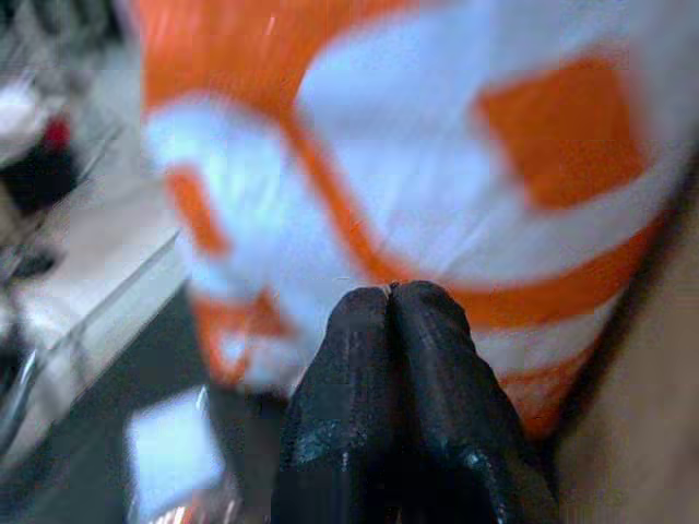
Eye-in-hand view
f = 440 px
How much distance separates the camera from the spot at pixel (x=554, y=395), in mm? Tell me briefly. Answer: Roughly 255 mm from the viewpoint.
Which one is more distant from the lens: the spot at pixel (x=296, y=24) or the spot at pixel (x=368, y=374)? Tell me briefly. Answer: I think the spot at pixel (x=296, y=24).
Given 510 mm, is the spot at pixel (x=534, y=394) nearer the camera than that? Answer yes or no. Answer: Yes
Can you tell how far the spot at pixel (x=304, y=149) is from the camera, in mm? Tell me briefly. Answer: Around 206 mm.
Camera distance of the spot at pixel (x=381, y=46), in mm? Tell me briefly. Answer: The spot at pixel (x=381, y=46) sits about 165 mm away.
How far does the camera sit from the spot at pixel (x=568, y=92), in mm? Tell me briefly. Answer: 156 mm or so.
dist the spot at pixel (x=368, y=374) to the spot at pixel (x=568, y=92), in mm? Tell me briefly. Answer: Straight line: 142 mm.
